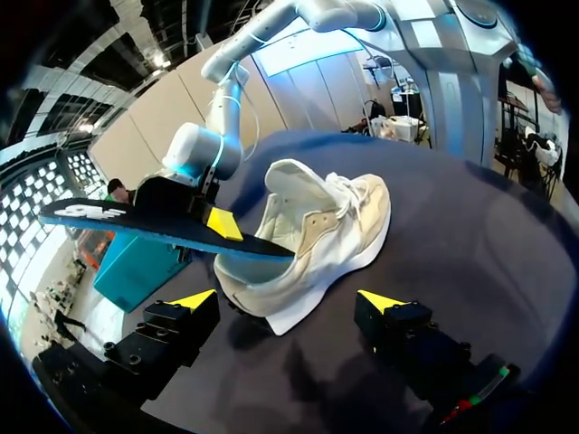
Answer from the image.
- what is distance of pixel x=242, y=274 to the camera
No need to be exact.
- 18 cm
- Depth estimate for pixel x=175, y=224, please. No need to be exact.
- 14 cm
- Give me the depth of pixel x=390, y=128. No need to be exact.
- 183 cm
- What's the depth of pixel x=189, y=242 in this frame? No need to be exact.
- 12 cm
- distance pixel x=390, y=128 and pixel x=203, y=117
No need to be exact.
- 218 cm
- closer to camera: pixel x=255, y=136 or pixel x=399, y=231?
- pixel x=399, y=231
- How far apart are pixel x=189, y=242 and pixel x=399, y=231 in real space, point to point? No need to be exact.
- 28 cm
